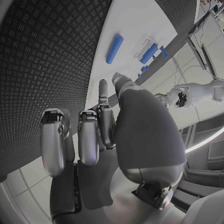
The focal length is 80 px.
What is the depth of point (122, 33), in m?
0.12
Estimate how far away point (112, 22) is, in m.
0.09
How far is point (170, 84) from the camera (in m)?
1.75
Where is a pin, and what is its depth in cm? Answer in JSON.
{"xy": [115, 48], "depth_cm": 11.8}
